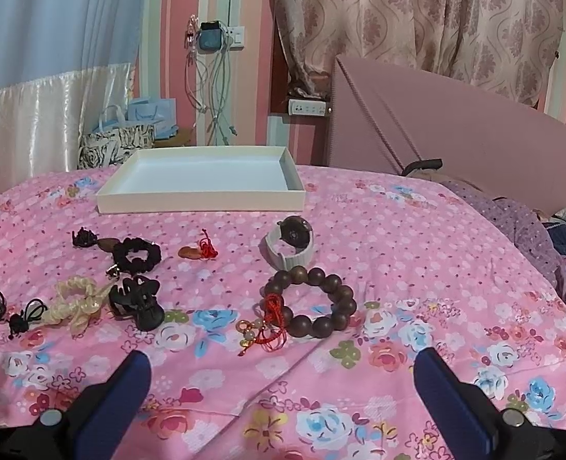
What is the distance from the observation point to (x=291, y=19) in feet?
3.177

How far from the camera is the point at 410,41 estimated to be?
3.429ft

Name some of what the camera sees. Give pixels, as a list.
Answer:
- round wooden bead bracelet (311,300)

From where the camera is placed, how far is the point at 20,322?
0.232 meters

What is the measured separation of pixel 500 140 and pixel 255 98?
1.100 m

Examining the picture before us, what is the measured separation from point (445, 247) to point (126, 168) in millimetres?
576

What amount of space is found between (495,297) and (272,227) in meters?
0.298

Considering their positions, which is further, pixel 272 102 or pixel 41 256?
pixel 272 102

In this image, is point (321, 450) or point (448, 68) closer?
point (321, 450)

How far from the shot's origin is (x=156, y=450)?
161mm

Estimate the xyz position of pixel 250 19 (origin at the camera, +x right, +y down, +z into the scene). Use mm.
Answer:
(-122, -807, 1022)

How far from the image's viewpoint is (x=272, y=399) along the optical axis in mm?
205

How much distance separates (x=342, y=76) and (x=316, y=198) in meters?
0.773

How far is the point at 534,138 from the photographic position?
3.876 feet

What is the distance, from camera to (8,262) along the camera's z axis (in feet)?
1.047

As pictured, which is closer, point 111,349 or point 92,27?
point 111,349

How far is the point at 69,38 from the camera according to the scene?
554 mm

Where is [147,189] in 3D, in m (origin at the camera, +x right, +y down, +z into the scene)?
(-0.241, -0.076, 0.534)
